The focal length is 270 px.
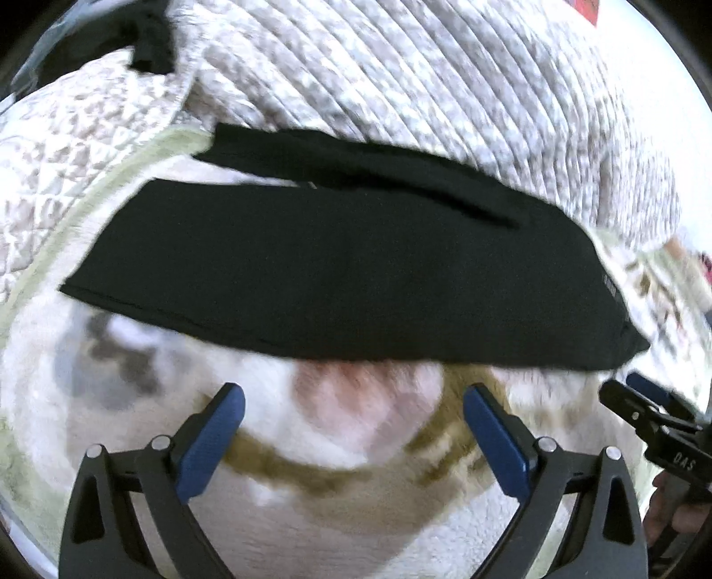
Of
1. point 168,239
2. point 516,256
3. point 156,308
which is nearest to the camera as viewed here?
point 156,308

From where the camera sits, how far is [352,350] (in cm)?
13.9

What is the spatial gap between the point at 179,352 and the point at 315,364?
0.241ft

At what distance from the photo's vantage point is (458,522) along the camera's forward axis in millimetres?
89

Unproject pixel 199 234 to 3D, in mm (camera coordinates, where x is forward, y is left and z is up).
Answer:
(168, 108, 50)

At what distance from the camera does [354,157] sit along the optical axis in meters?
0.254

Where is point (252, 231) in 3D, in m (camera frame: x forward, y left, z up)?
(0.179, 0.069, 0.052)

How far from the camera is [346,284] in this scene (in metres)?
0.165

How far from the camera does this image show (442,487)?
0.101m

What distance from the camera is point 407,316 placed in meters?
0.158

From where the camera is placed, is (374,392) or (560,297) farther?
(560,297)

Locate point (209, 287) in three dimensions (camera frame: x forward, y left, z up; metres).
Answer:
(0.145, 0.083, 0.010)

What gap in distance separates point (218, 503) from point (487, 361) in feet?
0.519

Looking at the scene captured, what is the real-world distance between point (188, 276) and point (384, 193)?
0.626ft

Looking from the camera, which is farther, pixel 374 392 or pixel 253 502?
pixel 374 392

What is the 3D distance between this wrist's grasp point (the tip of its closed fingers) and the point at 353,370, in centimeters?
0.7

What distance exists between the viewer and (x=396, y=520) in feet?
0.293

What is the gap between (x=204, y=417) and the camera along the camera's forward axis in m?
0.079

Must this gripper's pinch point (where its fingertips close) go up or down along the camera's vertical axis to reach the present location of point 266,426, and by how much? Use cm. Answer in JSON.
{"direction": "down", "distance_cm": 2.0}

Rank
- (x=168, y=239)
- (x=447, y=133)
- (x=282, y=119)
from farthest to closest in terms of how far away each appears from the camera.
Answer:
(x=447, y=133) → (x=282, y=119) → (x=168, y=239)

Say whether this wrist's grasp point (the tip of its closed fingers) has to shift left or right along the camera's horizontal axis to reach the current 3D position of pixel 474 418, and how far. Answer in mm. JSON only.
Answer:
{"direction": "right", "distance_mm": 50}

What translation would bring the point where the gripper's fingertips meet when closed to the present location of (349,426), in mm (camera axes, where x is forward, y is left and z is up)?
(-13, 1, -21)

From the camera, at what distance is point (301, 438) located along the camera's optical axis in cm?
11.0

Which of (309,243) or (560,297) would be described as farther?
(560,297)

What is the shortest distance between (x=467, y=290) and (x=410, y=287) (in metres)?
0.047

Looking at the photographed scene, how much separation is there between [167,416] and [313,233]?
0.488ft

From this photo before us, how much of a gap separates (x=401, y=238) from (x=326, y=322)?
0.328 feet
